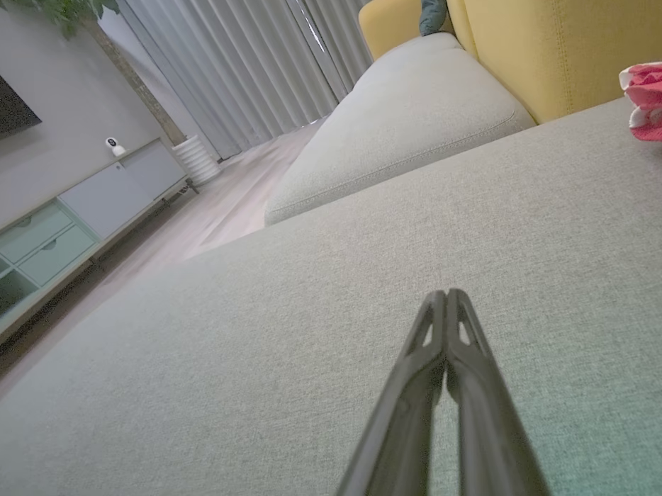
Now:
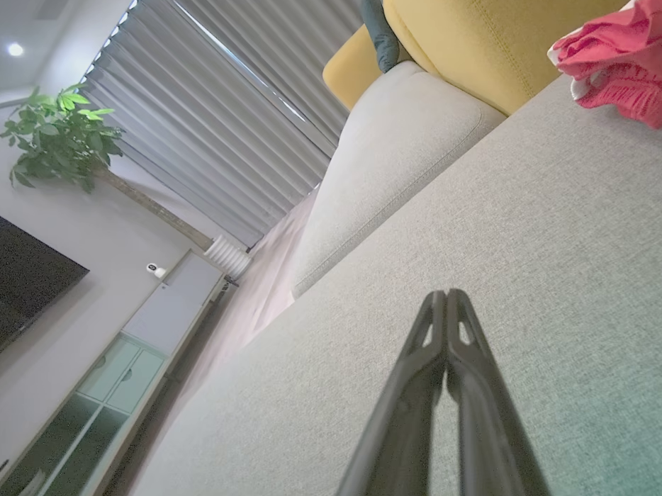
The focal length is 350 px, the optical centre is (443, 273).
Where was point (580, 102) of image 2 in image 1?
[634, 131]
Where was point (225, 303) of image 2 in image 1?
[178, 206]
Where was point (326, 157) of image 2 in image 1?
[333, 97]
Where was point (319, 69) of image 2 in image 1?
[357, 7]
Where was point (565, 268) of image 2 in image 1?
[583, 278]
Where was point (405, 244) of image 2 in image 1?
[414, 206]
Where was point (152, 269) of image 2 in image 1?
[110, 144]
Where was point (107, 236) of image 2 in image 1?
[73, 92]
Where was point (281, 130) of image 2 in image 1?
[297, 51]
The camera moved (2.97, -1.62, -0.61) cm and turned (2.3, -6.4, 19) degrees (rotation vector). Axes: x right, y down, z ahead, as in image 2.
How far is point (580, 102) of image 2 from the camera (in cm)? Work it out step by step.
Same point in image 1: (634, 131)
Lens distortion: small
With the camera's turn undone = (634, 131) rotated by (-2.3, 6.4, -19) degrees = (624, 76)
Disparity in x = 624 − 580 = 44 px
Pixels from centre = 624 − 443 = 181 px
Depth = (focal length × move right − pixels from centre × move ahead) / disparity = (350 × 2.97 − 181 × (-0.61)) / 44 = (1039.5 − (-110.41)) / 44 = 1149.91 / 44 = 26.1 cm
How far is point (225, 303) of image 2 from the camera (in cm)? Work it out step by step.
Same point in image 1: (178, 206)
Lens distortion: small
With the camera's turn undone = (178, 206) rotated by (-2.3, 6.4, -19) degrees = (230, 301)
Disparity in x = 230 − 225 = 5 px, too small to triangulate
Estimated depth ≈ 302.4 cm
